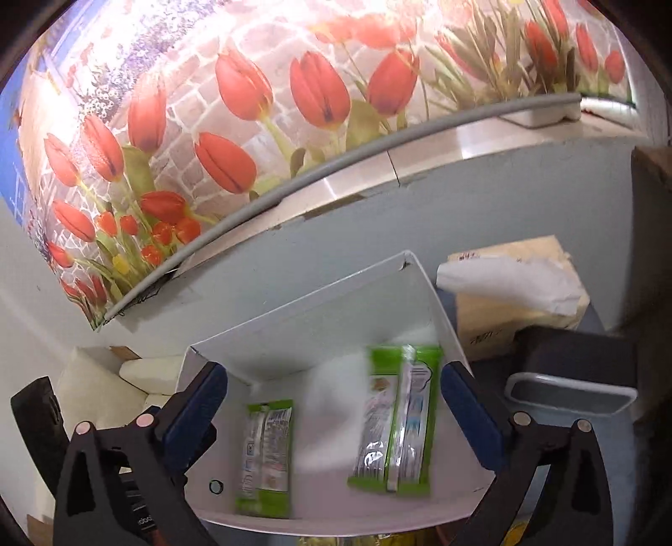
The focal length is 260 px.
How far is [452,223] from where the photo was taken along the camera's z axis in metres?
0.327

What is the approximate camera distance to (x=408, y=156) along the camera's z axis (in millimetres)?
330

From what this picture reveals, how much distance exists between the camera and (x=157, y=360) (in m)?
0.791

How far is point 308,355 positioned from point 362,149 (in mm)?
255

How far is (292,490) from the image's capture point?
0.220 meters

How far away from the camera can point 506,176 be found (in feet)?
0.852

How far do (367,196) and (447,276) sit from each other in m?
0.180

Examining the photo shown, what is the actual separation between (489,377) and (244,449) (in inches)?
11.83

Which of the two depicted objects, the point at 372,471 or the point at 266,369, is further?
the point at 266,369

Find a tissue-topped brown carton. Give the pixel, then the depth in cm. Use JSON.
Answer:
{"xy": [517, 302], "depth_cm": 15.8}

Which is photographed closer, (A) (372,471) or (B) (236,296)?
(A) (372,471)

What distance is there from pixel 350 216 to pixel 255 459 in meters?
0.340

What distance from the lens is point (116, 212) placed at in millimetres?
310

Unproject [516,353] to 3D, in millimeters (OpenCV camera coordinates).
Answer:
(160, 55, 176)

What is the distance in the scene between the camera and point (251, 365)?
31.5 cm

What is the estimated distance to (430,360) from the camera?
244 millimetres

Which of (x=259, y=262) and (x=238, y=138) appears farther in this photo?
(x=259, y=262)

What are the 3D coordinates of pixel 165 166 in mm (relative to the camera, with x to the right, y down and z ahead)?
(-225, -168, 267)
